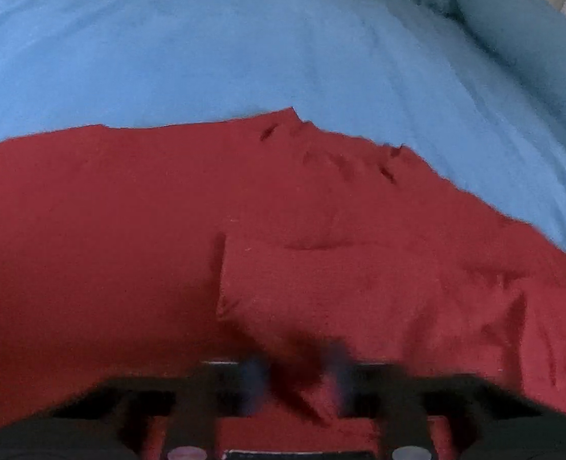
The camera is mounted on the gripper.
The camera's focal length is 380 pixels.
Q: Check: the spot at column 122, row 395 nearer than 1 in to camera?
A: No
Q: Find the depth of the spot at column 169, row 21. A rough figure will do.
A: Approx. 15 in
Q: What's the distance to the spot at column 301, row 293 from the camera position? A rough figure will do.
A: Approx. 6 in
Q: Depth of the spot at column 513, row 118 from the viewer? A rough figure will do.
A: Approx. 18 in
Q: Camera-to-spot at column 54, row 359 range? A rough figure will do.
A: Approx. 5 in
